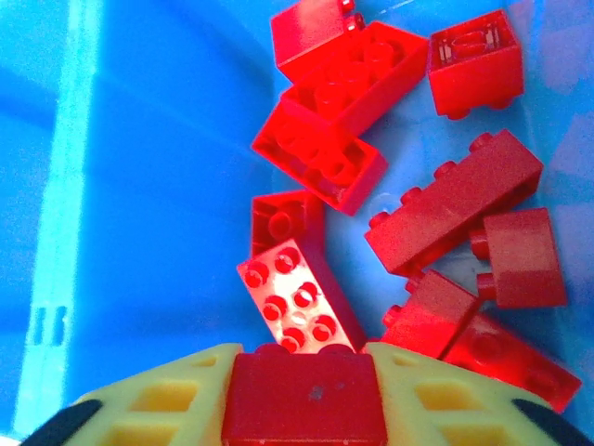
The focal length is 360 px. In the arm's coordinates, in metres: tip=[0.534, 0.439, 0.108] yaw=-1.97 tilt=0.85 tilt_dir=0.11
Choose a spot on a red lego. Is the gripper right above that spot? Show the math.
Red lego: pixel (303, 404)
Where the gripper would land: (303, 361)
Offset right in the image ≈ 0.011 m
Offset up in the image ≈ -0.005 m
Image right, in the arm's axes = (cos(yaw), sin(yaw)) = (cos(-1.97), sin(-1.97)) = (-0.389, -0.921)
Image up, in the arm's axes = (-sin(yaw), cos(yaw)) = (0.921, -0.389)
Move = offset right × image right + offset up × image up = 0.011 × (-0.389, -0.921) + (-0.005) × (0.921, -0.389) = (-0.009, -0.008) m
Target = tip + move = (0.534, 0.439) + (-0.009, -0.008) = (0.525, 0.431) m
Distance to move = √((-0.009)² + (-0.008)²) = 0.012 m
Lined up (within 0.02 m)? 0.012 < 0.02, so yes
